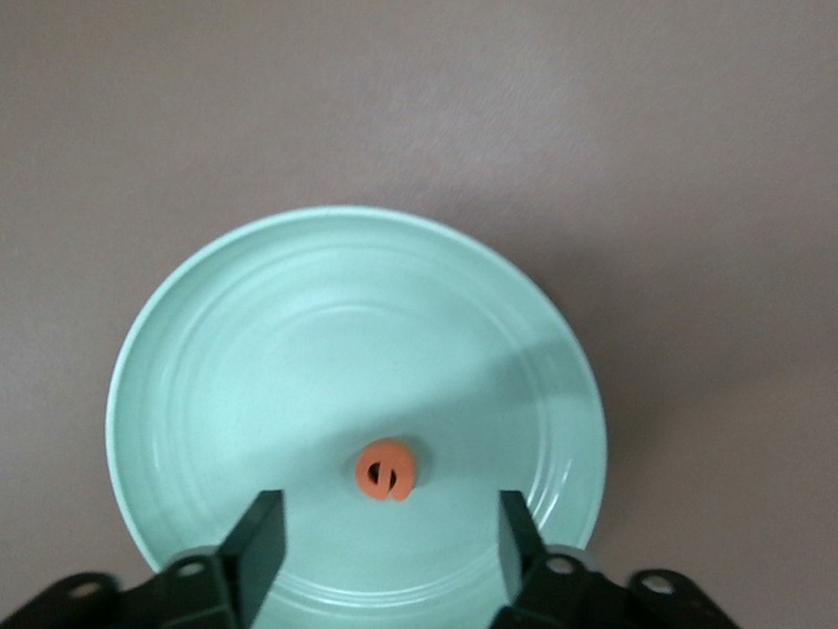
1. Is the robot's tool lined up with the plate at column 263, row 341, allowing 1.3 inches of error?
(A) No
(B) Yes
(A)
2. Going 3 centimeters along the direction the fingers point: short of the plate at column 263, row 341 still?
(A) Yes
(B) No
(A)
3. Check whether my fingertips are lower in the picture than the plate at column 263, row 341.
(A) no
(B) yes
(B)
